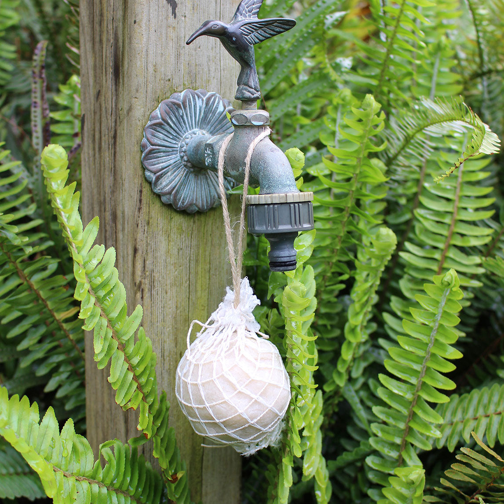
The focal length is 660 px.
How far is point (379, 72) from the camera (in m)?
0.52
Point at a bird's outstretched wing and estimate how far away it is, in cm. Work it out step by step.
Position in the image: (265, 28)
Edges: (242, 34), (295, 21)
Span in the image = sqrt((295 - 242)^2 + (34 - 21)^2) = 55 px
Real span: about 3.1 cm
Depth = focal length * real span / span in the image = 660 * 3.1 / 55 = 37.2 cm
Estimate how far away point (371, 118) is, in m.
0.43
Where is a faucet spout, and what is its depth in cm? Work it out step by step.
Position in the image: (265, 175)
Edges: (231, 115), (296, 264)
Span in the image = sqrt((296 - 231)^2 + (264 - 115)^2) = 163 px
Real span: about 9.0 cm
Depth = focal length * real span / span in the image = 660 * 9.0 / 163 = 36.4 cm
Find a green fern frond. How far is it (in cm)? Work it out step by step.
Position in the image: (345, 199)
Edges: (324, 344), (367, 96)
Span in the image = sqrt((367 - 324)^2 + (344 - 96)^2) = 252 px
Real span: about 17.9 cm
Depth = focal length * real span / span in the image = 660 * 17.9 / 252 = 46.9 cm
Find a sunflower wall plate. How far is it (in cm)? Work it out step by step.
Position in the image: (174, 148)
Edges: (178, 209), (189, 89)
Span in the image = sqrt((189 - 178)^2 + (209 - 89)^2) = 121 px
Real span: about 7.6 cm
Depth = focal length * real span / span in the image = 660 * 7.6 / 121 = 41.5 cm
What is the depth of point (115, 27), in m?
0.41
